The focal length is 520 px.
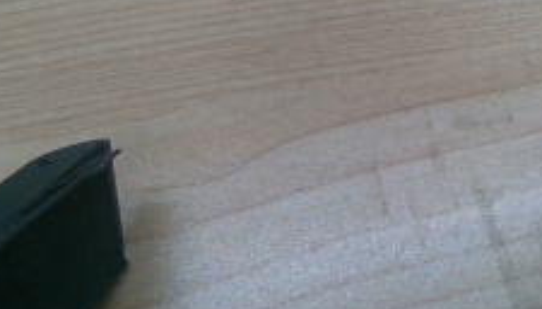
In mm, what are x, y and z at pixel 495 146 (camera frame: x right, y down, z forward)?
(46, -2, 103)

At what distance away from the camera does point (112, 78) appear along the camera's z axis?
117 mm

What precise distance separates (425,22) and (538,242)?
5.3cm

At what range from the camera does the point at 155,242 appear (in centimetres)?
10.2

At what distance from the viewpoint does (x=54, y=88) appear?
11.7cm

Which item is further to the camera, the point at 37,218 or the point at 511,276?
the point at 511,276

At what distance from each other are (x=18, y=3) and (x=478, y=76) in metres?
0.108

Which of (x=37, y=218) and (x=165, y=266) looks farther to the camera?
(x=165, y=266)

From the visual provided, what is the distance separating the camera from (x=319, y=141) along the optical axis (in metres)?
0.107

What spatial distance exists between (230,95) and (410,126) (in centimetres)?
3.9

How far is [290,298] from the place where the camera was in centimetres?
9.6

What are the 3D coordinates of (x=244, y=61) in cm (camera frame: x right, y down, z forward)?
(-0.6, -2.1, 11.6)

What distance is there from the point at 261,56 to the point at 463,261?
0.197ft

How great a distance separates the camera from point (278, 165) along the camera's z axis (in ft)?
0.348

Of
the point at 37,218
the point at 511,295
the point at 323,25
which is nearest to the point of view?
the point at 37,218

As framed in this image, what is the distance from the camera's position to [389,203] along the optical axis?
10.1 cm

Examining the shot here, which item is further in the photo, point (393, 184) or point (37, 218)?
point (393, 184)

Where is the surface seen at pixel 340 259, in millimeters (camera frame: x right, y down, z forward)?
(13, 19, 98)

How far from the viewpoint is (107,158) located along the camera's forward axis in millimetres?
82

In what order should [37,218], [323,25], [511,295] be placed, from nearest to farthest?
[37,218] < [511,295] < [323,25]

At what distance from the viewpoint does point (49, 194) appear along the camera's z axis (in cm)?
7.1

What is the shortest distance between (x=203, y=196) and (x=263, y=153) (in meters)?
0.015
